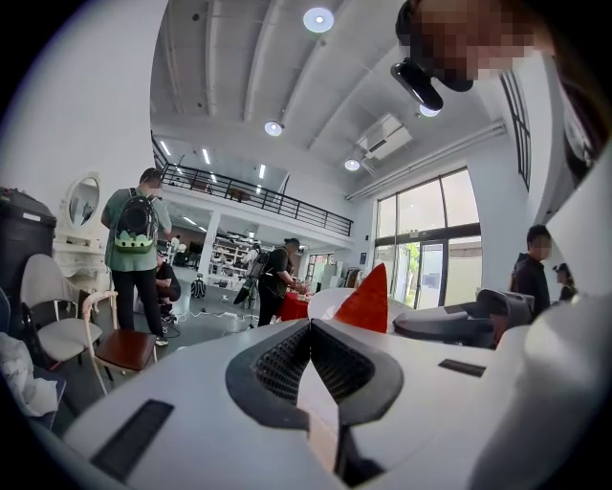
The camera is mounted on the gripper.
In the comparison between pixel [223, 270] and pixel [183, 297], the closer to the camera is pixel [183, 297].
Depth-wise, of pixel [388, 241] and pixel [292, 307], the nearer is pixel [292, 307].
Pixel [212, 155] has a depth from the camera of five hundred seventy-three centimetres.
